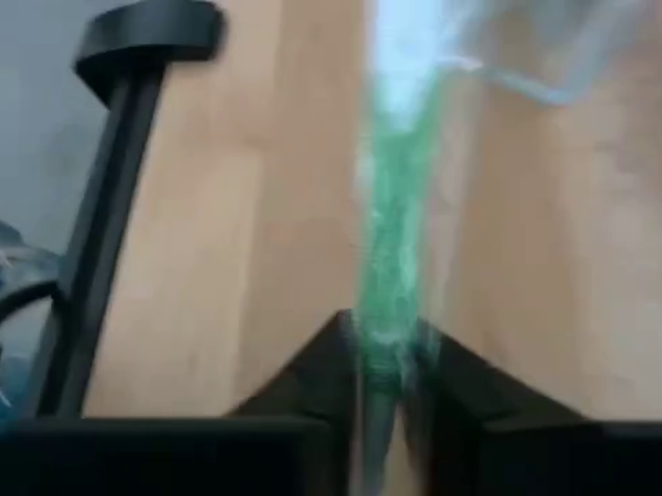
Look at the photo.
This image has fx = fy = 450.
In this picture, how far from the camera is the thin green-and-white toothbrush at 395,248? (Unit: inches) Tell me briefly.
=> 4.5 inches, roughly.
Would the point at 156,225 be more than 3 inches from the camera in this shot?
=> Yes
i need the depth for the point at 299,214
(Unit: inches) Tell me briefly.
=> The depth is 4.9 inches.
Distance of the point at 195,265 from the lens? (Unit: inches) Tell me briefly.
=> Estimated at 4.8 inches.
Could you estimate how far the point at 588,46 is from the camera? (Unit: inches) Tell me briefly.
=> Roughly 5.4 inches.
